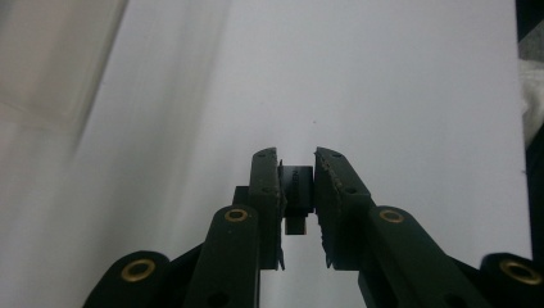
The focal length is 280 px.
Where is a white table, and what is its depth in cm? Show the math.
Location: (358, 77)
Edges: (76, 155), (521, 126)
Size in the image = √((521 − 76)² + (155 − 126)²) = 446 px
Real size ≈ 27.0 cm
Distance from the camera = focal length × real size / size in the image = 280 × 27.0 / 446 = 17.0 cm
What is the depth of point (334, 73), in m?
0.179
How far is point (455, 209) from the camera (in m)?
0.161
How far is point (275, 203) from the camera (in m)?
0.077
